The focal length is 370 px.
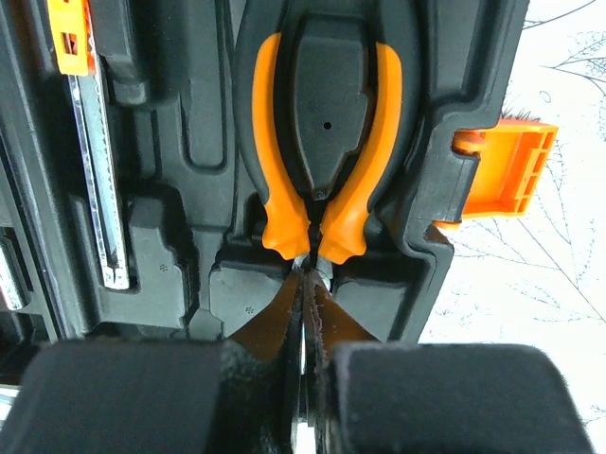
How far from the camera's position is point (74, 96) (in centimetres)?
11.8

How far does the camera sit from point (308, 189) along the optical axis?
0.14 meters

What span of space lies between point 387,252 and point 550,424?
118mm

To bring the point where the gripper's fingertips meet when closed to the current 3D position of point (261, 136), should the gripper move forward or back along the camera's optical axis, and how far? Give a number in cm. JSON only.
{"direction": "back", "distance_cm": 2.9}

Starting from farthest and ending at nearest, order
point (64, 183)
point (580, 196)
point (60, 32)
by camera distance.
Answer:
point (580, 196) → point (64, 183) → point (60, 32)

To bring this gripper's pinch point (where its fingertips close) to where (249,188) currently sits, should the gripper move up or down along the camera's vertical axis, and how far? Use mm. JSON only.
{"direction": "up", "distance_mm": 35}

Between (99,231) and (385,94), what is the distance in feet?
0.37

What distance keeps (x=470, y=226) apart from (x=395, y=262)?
0.04 m

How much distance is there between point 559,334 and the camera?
18.5 centimetres

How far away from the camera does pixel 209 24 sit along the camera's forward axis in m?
0.12

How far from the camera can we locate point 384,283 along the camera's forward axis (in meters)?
0.14

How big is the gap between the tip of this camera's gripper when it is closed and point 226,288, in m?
0.03

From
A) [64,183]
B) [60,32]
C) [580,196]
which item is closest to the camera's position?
[60,32]

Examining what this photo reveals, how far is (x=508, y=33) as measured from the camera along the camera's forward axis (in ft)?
0.32

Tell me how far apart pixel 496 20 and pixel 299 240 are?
0.09 metres

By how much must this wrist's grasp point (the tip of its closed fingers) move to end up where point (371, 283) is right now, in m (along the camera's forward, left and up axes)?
(-0.006, -0.026, -0.002)

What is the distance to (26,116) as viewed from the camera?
0.376 feet

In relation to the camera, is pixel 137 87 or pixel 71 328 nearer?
pixel 137 87

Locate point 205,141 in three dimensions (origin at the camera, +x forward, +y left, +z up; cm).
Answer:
(14.1, 3.8, 3.4)

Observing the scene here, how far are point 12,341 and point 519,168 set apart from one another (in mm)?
251

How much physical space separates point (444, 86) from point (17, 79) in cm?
12.6

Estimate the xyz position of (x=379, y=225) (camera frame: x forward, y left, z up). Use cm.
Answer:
(14.7, -2.9, 0.2)

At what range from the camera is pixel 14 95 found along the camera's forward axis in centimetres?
11.2

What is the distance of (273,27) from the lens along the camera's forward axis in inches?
4.15

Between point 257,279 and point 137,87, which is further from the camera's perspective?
point 257,279

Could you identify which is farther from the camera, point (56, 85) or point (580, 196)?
point (580, 196)

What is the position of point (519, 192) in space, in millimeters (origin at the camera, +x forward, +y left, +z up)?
(140, -81, 15)
